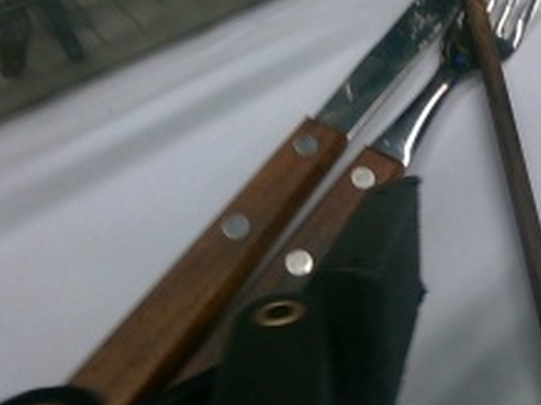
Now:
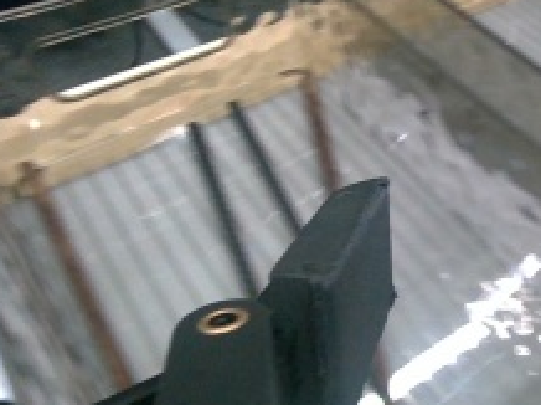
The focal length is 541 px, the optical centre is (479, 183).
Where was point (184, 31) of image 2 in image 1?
out of view
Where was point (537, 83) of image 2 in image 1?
out of view
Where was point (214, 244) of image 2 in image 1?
out of view
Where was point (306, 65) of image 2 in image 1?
out of view
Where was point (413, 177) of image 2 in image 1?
out of view
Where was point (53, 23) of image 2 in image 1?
out of view
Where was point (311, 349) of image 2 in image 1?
on the gripper
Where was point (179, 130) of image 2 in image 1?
out of view
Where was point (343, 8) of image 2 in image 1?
out of view
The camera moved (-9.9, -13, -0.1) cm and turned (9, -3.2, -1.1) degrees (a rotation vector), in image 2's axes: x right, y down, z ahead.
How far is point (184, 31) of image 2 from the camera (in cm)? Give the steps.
Match in image 1: out of view, so can't triangulate
Estimated depth ≈ 25.5 cm
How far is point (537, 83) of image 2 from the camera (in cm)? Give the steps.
Match in image 1: out of view, so can't triangulate
Estimated depth ≈ 21.8 cm
